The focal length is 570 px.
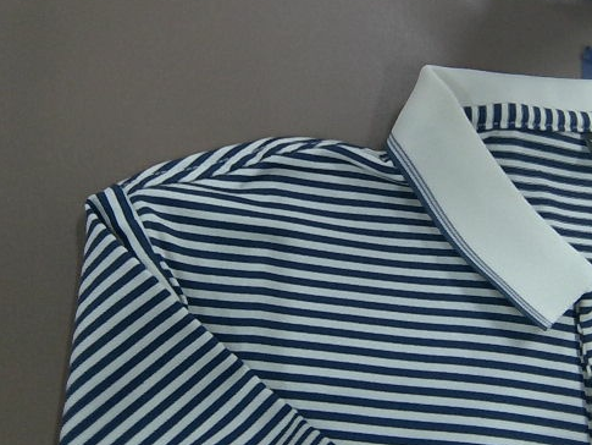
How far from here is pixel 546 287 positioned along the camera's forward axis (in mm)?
231

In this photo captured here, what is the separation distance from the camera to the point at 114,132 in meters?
0.240

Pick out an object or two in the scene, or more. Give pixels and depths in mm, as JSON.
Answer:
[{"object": "collar", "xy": [525, 230], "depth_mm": 239}]

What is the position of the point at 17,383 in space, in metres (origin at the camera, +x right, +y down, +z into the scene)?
(-0.099, 0.057, 0.208)

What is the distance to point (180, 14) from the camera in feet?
0.851

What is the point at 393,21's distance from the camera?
27.2 centimetres

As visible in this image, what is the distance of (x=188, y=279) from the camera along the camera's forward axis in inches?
8.82

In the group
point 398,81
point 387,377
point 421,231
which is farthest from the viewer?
point 398,81

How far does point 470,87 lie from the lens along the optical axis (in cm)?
25.2

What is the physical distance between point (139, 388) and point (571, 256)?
184 millimetres

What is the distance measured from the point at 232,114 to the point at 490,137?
116mm

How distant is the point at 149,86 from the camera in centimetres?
24.8

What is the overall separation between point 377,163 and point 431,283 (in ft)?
0.180

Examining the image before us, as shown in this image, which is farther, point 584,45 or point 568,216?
point 584,45

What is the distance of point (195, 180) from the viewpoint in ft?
0.771

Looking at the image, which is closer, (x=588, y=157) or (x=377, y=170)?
(x=377, y=170)

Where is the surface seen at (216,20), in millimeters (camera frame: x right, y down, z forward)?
(-36, -92, 261)

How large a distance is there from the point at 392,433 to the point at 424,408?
1.6 centimetres
